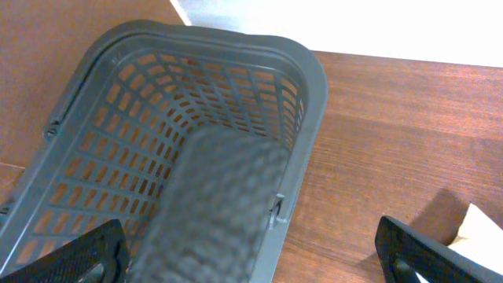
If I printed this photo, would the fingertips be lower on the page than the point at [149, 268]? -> No.
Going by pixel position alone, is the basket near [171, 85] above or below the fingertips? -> Above.
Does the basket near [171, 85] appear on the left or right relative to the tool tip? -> Left.
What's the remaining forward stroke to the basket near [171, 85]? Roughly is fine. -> Around 35 centimetres.
